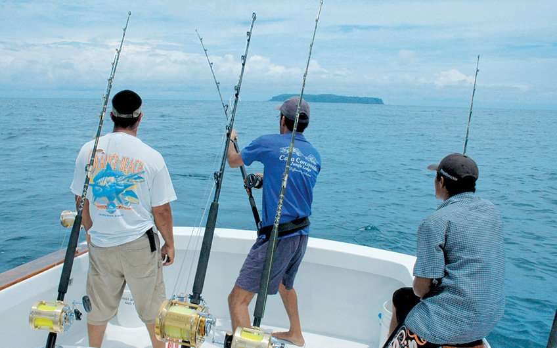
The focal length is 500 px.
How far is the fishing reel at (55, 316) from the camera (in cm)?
157.7
